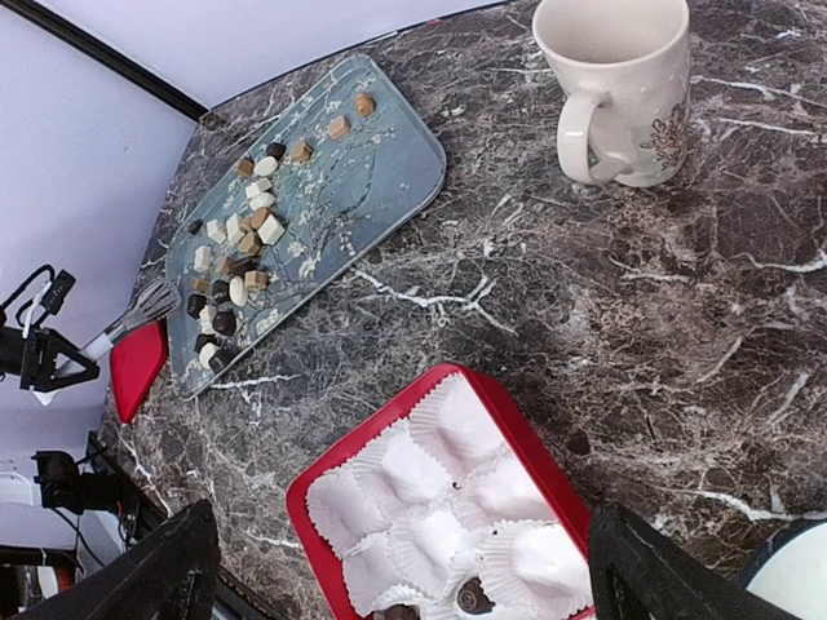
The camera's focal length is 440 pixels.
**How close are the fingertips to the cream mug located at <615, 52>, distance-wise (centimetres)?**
30.7 cm away.

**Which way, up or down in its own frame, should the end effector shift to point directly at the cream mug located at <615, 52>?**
Move up.

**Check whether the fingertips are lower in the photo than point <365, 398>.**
Yes.

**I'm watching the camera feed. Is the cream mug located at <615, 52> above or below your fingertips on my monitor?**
In the image, the cream mug located at <615, 52> is above the fingertips.

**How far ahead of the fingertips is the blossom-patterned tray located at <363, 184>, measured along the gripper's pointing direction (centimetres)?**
40.1 cm.

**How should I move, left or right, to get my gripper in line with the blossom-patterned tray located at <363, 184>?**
Left, as far as I can tell.

